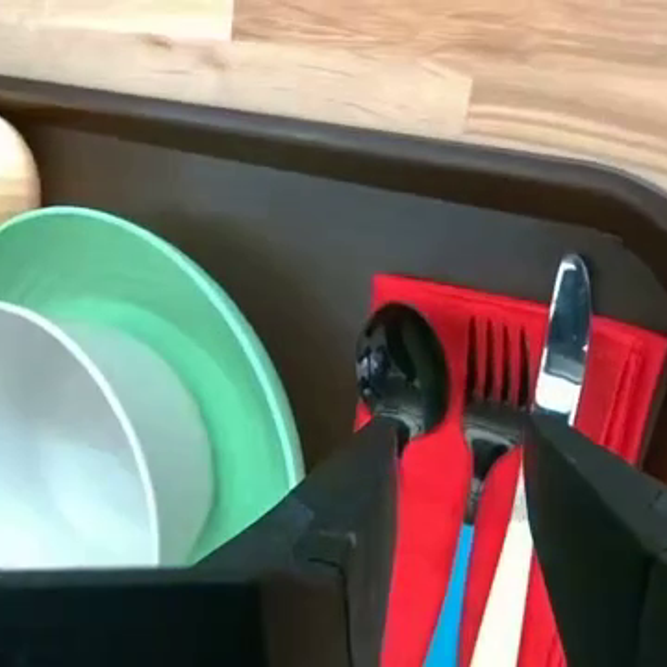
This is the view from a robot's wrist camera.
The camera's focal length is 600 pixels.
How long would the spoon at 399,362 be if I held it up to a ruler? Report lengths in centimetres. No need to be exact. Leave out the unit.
5

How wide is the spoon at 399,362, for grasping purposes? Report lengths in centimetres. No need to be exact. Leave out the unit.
4

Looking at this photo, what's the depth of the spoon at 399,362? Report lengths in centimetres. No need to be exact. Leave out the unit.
23

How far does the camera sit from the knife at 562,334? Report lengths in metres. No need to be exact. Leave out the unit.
0.22

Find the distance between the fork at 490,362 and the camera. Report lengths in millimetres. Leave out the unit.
237

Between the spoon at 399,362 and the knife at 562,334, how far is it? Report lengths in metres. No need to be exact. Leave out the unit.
0.06

